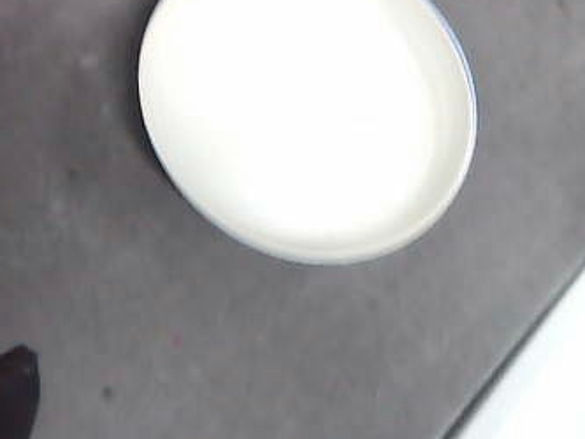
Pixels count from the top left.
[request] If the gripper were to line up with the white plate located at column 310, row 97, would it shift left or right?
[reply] Left
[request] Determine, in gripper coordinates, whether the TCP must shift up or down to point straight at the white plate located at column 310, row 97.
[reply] Down
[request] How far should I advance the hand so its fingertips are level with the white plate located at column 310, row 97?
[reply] About 367 millimeters
